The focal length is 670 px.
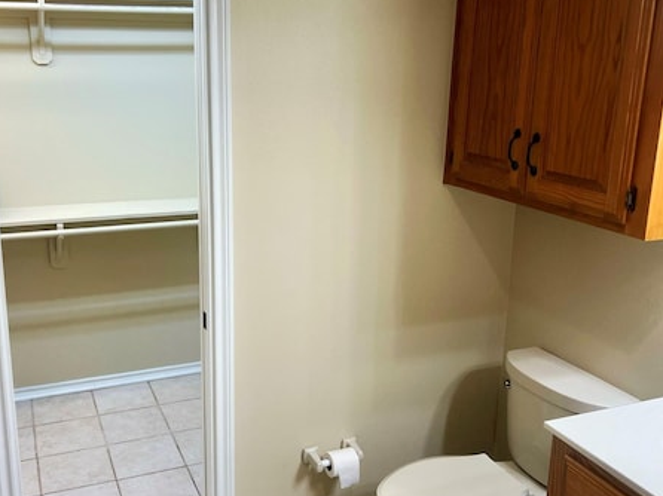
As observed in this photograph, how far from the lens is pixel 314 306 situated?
85.0 inches

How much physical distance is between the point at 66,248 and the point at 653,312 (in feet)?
8.13

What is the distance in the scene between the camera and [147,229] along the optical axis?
322 centimetres

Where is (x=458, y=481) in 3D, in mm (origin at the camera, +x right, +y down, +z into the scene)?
(371, 689, 2024)

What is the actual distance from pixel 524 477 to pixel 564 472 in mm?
598

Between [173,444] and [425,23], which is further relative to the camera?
[173,444]

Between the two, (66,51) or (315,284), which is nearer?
(315,284)

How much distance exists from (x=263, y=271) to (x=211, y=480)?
0.72 metres

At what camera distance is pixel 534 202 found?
1.86 meters

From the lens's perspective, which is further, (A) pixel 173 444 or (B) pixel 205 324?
(A) pixel 173 444

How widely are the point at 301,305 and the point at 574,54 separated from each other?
3.49 ft

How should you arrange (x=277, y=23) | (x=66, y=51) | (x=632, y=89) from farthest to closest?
(x=66, y=51)
(x=277, y=23)
(x=632, y=89)

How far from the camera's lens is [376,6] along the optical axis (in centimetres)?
199

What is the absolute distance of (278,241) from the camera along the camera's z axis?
6.71 ft

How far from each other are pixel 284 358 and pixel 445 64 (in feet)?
3.51

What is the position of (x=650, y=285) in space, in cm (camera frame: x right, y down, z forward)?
(88, 10, 193)

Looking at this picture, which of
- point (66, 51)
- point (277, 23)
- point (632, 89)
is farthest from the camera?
point (66, 51)

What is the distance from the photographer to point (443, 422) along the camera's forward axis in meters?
2.52

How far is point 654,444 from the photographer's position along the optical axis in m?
1.53

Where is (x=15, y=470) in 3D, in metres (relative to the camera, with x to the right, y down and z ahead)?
(-0.92, 0.65, 1.90)

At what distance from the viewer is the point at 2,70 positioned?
2.84 m

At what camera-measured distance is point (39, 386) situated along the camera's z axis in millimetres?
3325

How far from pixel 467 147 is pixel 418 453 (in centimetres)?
114
